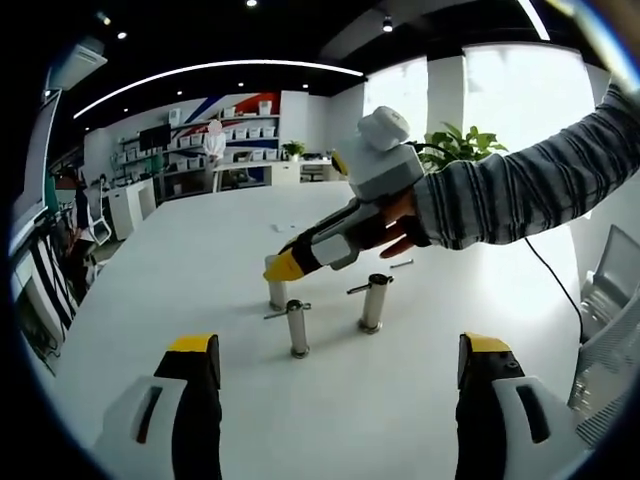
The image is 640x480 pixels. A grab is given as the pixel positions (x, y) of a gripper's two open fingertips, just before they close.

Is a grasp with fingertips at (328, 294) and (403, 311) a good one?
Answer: Yes

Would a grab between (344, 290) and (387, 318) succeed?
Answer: Yes

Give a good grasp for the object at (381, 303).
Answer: [[337, 303], [397, 300]]

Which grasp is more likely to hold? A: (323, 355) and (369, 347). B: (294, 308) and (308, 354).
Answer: B

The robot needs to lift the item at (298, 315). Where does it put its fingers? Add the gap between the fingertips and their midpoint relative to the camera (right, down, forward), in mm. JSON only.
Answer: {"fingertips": [[283, 320], [311, 341]], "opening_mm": 36, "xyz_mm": [-31, 74, 171]}

